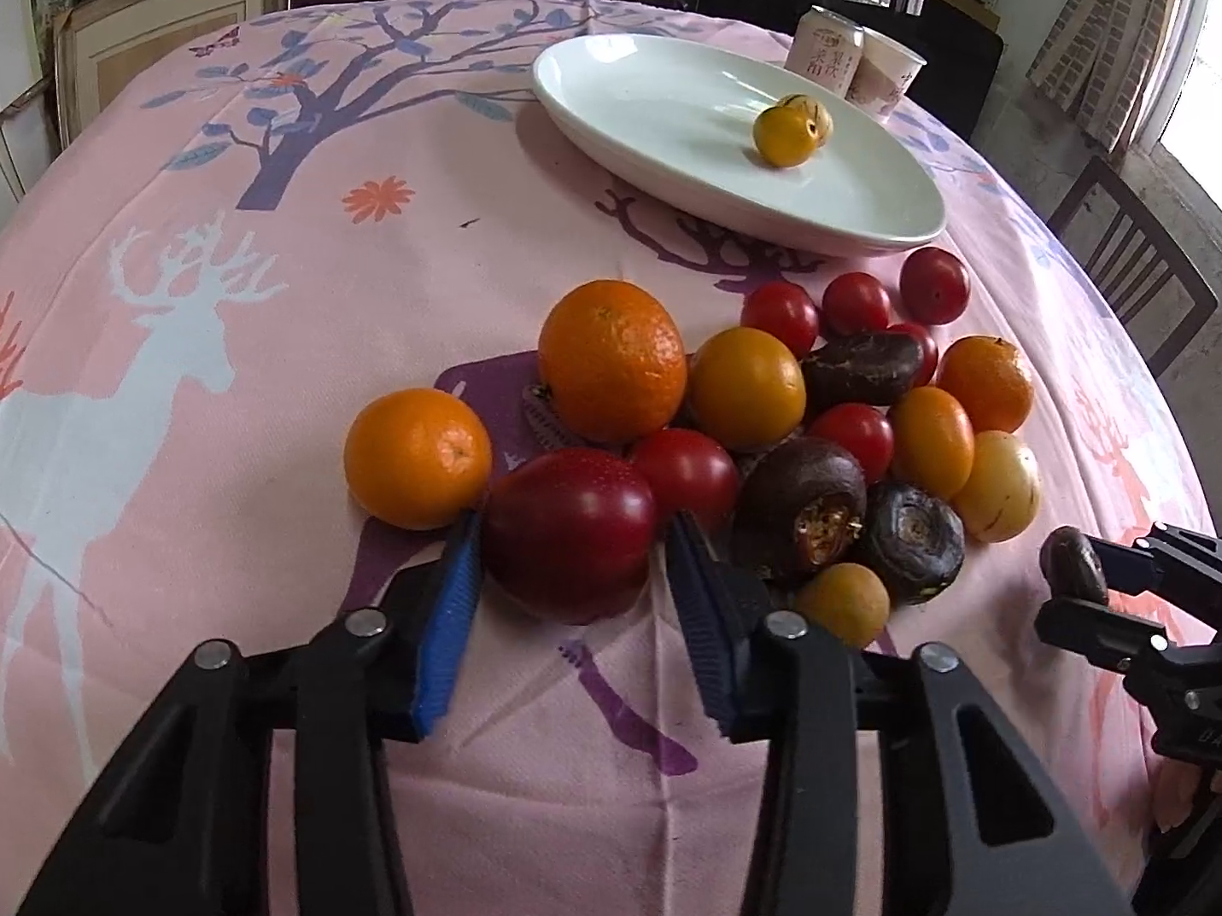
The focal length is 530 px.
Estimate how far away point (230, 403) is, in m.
0.14
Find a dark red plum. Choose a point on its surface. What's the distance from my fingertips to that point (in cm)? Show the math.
Where the fingertips would meet: pixel (574, 533), depth ≈ 13.1 cm
Dark red plum: pixel (570, 530), depth ≈ 10.4 cm
Forward = object depth - fingertip depth = 10.4 - 13.1 = -2.7 cm
Right of the fingertips ≈ -0.1 cm
Down from the fingertips ≈ -0.8 cm
Total distance = √(forward² + right² + down²) = √((-2.7)² + (-0.1)² + (-0.8)²) = 2.8 cm
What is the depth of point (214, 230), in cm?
18.7
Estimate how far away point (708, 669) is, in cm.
8.1
